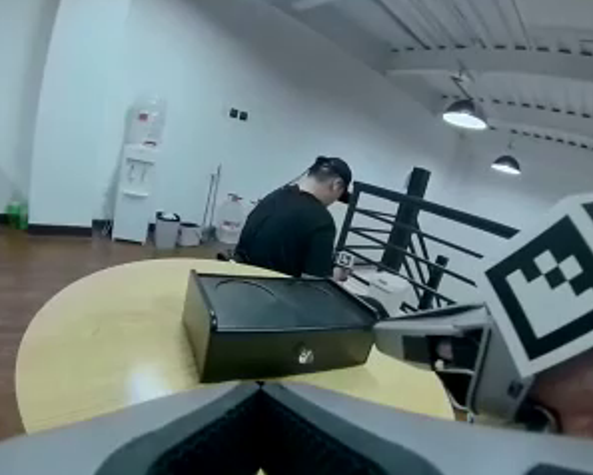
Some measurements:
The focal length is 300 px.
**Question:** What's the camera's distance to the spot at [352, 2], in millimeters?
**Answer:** Maybe 2811 millimeters.

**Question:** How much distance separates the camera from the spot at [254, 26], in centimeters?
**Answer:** I'd say 265.4 centimeters.

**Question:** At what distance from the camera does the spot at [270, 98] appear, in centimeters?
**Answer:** The camera is 306.2 centimeters from the spot at [270, 98].

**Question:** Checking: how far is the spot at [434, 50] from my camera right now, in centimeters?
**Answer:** 327.4 centimeters.

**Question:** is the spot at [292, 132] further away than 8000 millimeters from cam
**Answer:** nope

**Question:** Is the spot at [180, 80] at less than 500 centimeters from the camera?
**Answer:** yep

